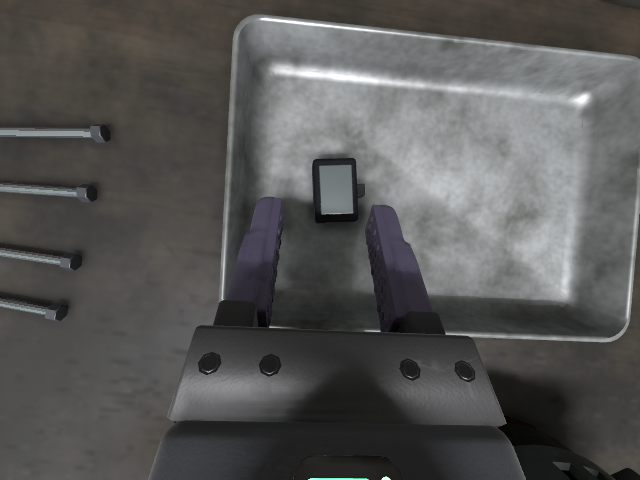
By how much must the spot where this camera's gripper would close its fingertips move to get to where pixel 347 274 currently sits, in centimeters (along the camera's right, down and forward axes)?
(1.3, 3.0, 2.9)

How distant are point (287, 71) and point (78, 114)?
11.2 cm

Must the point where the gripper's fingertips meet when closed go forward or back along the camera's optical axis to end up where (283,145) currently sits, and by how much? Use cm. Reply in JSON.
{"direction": "forward", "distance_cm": 2.5}

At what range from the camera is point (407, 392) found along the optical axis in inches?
2.42

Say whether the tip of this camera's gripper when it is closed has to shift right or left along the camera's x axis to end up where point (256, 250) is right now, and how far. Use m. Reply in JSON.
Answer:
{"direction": "left", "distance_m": 0.024}

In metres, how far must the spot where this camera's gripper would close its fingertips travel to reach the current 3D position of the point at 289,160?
0.045

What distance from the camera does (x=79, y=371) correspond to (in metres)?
0.154

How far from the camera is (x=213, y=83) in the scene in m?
0.154

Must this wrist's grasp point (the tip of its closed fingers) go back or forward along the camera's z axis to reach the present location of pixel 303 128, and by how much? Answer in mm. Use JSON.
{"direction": "forward", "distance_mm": 25}

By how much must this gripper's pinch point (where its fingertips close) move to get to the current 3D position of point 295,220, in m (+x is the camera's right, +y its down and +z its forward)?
(-0.016, 0.001, 0.026)

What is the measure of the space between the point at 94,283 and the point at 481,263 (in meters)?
0.213

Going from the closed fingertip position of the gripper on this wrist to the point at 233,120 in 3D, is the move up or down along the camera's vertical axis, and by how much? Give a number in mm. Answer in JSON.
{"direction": "up", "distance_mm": 41}

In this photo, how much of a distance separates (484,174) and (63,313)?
0.239 m

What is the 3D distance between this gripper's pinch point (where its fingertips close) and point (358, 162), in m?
0.046

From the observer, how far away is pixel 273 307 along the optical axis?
0.485 feet

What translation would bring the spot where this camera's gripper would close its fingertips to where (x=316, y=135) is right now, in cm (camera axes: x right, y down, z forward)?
(-0.4, -4.5, 2.6)

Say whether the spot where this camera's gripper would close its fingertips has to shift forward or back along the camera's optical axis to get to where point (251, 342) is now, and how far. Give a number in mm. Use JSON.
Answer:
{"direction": "back", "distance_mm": 64}

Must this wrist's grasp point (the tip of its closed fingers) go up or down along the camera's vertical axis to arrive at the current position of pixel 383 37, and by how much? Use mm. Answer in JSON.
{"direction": "up", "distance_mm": 82}

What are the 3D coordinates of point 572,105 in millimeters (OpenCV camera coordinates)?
(144, -77, 164)

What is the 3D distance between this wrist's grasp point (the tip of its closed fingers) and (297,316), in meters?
0.051
